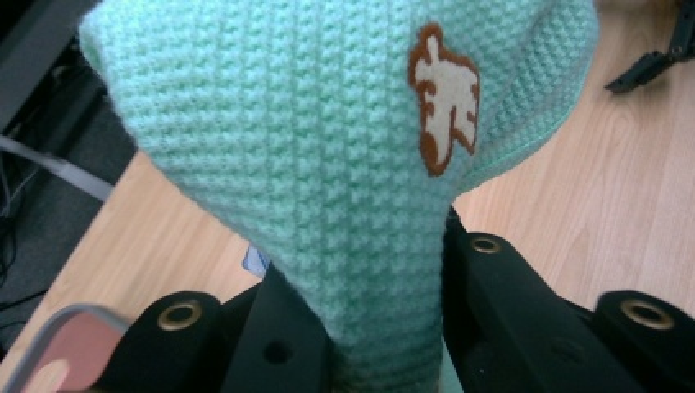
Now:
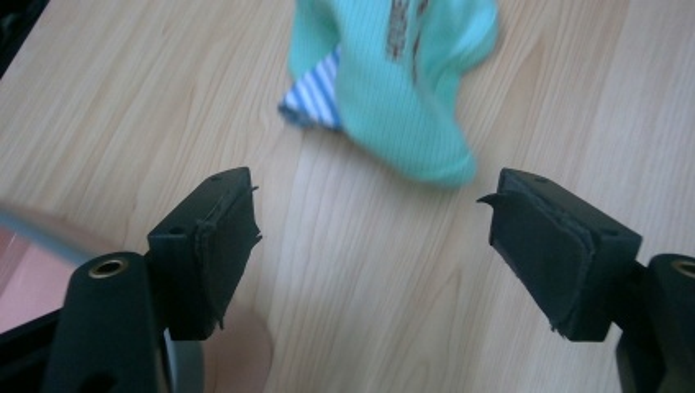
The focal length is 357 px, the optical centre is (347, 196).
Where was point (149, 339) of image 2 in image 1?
on the gripper
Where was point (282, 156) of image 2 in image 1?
hidden
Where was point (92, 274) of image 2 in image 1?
on the gripper
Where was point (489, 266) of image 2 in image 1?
out of view
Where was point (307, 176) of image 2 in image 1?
hidden
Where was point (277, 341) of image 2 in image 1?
out of view
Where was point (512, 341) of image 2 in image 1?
out of view
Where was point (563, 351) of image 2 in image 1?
out of view
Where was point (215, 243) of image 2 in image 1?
on the gripper
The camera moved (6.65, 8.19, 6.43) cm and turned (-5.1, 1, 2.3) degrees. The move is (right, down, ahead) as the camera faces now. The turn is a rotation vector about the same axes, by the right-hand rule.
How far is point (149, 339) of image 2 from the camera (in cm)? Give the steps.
Same point in image 1: it moves with the camera, so can't triangulate
Depth ≈ 5.4 cm
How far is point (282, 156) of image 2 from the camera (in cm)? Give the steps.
Same point in image 1: hidden, so can't triangulate
Depth ≈ 23.9 cm
